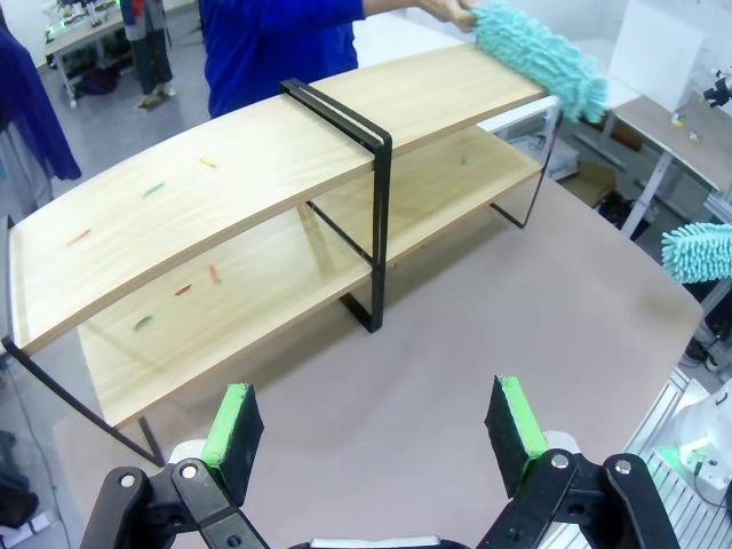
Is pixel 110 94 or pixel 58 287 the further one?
pixel 110 94

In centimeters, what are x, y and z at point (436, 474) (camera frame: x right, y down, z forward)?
(10.0, 27.4, 54.0)

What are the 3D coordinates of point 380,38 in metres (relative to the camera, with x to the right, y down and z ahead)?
(0.059, -0.980, 1.483)

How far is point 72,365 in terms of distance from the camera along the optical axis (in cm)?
141.8

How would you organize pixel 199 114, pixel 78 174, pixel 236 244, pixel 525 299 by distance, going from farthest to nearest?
pixel 199 114 > pixel 78 174 > pixel 525 299 > pixel 236 244

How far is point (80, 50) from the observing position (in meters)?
2.937

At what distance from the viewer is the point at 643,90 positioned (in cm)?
158.1

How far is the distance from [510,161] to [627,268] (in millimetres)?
359

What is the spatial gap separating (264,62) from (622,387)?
2.860ft

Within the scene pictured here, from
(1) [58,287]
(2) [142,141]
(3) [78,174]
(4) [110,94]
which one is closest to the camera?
(1) [58,287]

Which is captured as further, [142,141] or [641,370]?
[142,141]

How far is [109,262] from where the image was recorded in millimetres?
330

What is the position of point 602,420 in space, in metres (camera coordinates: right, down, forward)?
(0.387, 0.229, 0.577)

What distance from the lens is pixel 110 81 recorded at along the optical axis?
3015 millimetres

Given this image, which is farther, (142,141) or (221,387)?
(142,141)

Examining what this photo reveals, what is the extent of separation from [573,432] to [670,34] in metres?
1.885

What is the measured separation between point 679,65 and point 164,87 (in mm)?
3374

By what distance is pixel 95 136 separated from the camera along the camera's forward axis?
8.200 feet

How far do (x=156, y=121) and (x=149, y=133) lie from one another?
159mm

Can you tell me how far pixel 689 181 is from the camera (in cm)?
237.9

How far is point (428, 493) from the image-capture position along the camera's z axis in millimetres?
523

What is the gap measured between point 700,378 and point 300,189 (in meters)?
2.109

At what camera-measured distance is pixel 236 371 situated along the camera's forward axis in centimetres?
63.6
